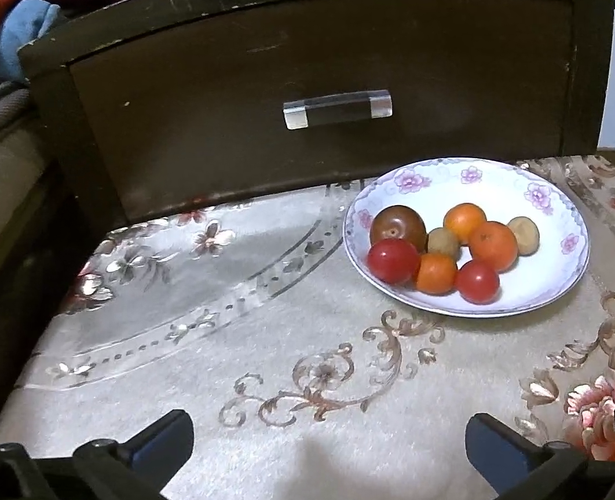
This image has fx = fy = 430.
Taking the surface at column 445, row 491 as the reference, the surface at column 282, row 134 is farther away by 7 inches.
Taking the surface at column 361, row 314 as the reference, the surface at column 46, row 119 is farther away by 2 inches.
